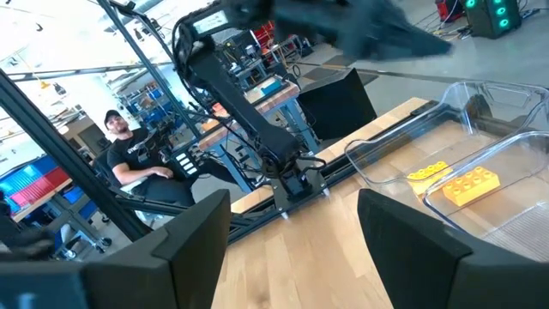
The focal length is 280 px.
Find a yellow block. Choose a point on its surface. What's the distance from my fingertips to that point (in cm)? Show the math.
Where the fingertips would meet: pixel (299, 199), depth ≈ 10.9 cm
Yellow block: pixel (477, 183), depth ≈ 38.6 cm
Forward = object depth − fingertip depth = 38.6 − 10.9 = 27.7 cm
Right of the fingertips ≈ 27.9 cm
Down from the fingertips ≈ 2.5 cm
Distance = √(forward² + right² + down²) = √(27.7² + 27.9² + 2.5²) = 39.4 cm
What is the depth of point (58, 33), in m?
3.78
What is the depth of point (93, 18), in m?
3.96
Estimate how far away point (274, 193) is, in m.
0.67
